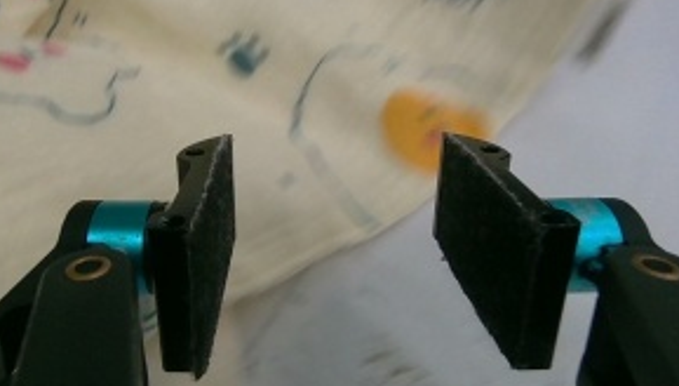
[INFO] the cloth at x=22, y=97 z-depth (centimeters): 15.9
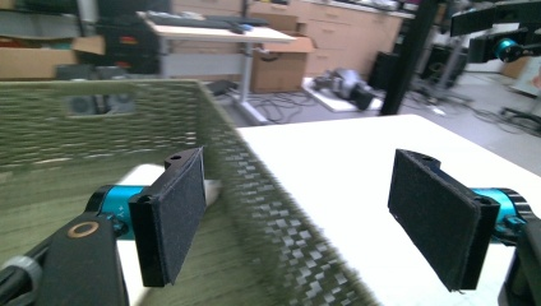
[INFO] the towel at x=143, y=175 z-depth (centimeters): 34.4
